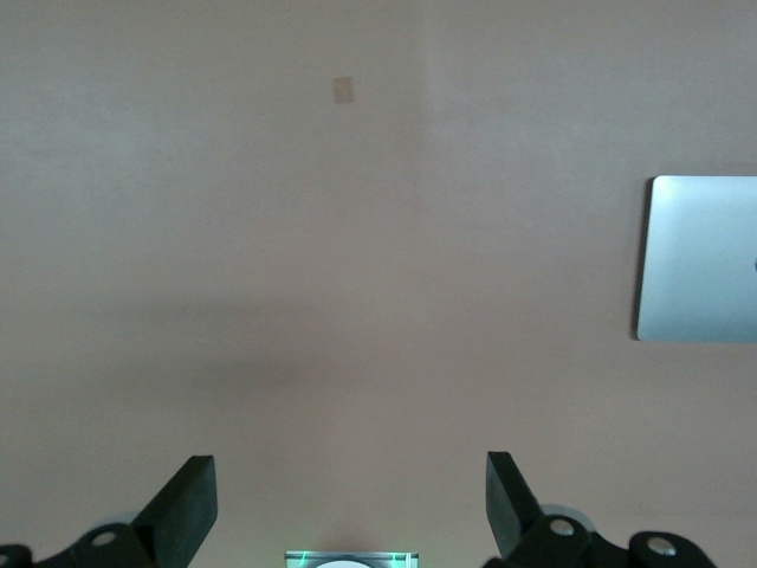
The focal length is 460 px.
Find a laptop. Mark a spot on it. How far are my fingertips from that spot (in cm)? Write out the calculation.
Where the fingertips would meet: at (353, 462), depth ≈ 16.4 cm
Laptop: at (698, 295), depth ≈ 58.4 cm
Ahead = object depth - fingertip depth = 58.4 - 16.4 = 42.0 cm
Right of the fingertips ≈ 41.7 cm
Down from the fingertips ≈ -5.4 cm
Distance = sqrt(ahead^2 + right^2 + down^2) = sqrt(42.0^2 + 41.7^2 + (-5.4)^2) = 59.4 cm
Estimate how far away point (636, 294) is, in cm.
59.1
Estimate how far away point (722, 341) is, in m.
0.595
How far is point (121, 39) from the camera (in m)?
0.547
